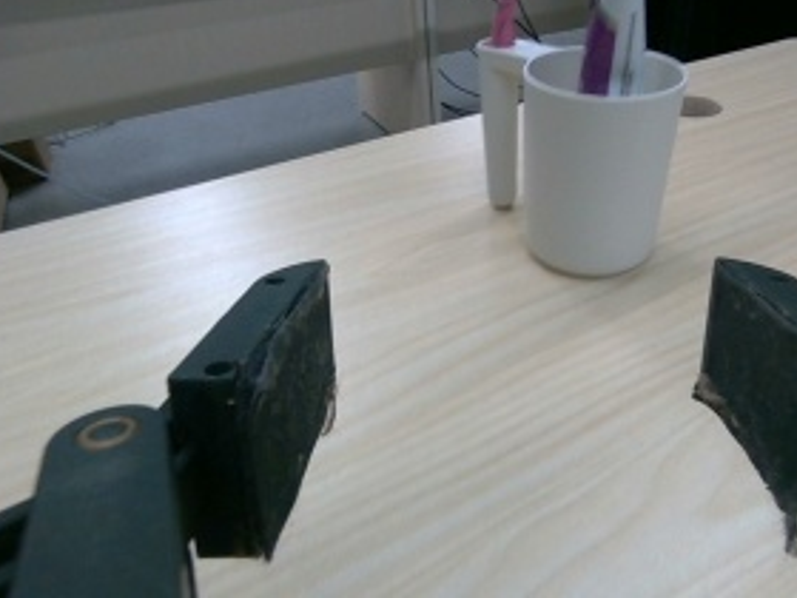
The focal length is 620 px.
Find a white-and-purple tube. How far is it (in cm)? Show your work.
Position in the image: (616, 44)
Endpoints: (597, 1), (642, 8)
Size in pixels = sqrt((642 - 597)^2 + (8 - 1)^2) = 46 px
Real size ≈ 1.9 cm
Depth = focal length * real size / size in pixels = 620 * 1.9 / 46 = 25.6 cm
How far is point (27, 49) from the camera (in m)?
1.266
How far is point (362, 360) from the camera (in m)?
0.270
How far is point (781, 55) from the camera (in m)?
0.609
